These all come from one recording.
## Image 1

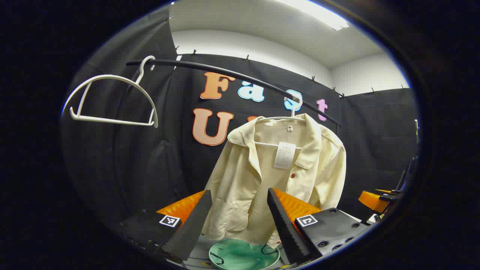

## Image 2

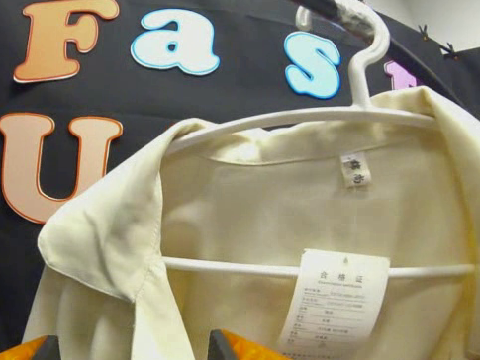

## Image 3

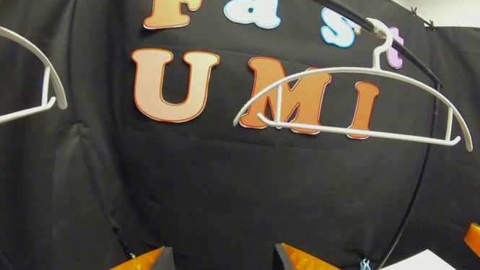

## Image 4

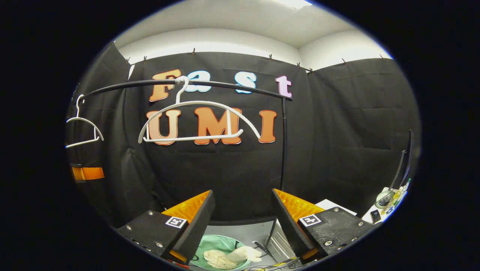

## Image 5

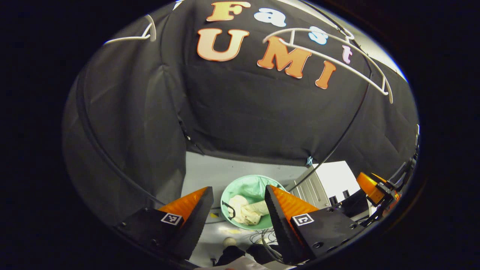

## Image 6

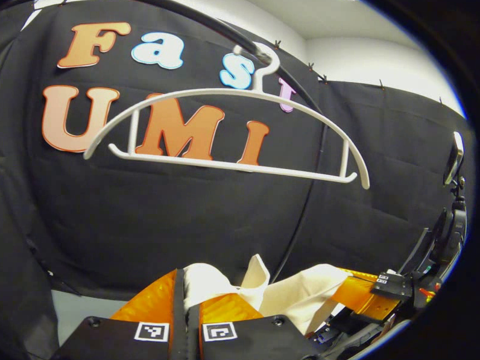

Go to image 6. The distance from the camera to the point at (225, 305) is 8.8 cm.
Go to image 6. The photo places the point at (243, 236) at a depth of 109.7 cm.
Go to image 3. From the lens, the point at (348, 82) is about 88.7 cm away.
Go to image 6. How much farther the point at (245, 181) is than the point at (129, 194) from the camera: 26.0 cm.
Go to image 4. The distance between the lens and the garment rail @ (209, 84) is 33.9 cm.
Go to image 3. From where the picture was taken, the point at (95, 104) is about 79.1 cm away.
